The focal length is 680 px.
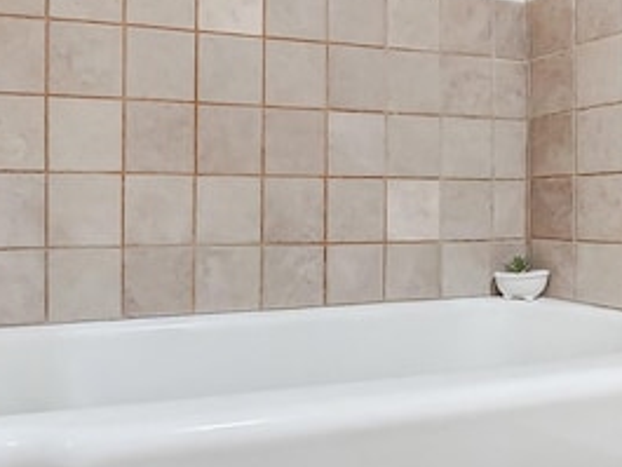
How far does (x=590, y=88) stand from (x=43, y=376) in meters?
1.50

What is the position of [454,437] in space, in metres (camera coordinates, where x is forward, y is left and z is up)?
(0.95, -0.19, -0.28)

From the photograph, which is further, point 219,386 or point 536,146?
point 536,146

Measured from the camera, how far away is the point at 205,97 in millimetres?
1604

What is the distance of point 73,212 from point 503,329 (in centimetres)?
113

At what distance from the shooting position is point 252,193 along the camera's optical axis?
166 centimetres

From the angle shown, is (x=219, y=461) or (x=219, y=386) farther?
(x=219, y=386)

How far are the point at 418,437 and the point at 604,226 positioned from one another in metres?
1.06

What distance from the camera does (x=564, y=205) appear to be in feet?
6.14

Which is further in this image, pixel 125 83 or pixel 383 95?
pixel 383 95

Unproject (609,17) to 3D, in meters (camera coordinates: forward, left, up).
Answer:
(1.73, -0.74, 0.54)

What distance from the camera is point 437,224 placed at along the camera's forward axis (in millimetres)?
1875

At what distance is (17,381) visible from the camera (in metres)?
1.37

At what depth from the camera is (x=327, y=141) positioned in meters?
1.74

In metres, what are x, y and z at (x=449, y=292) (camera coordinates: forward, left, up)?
(1.90, -0.38, -0.16)

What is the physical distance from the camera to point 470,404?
37.8 inches

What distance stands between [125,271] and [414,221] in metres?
0.78

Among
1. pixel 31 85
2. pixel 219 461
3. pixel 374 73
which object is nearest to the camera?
pixel 219 461

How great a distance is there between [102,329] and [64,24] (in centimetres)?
68

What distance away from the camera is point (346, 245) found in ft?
5.80

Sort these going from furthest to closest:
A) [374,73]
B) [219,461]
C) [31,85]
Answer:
[374,73]
[31,85]
[219,461]

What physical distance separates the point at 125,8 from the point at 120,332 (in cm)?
74

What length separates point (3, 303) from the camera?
4.77 ft
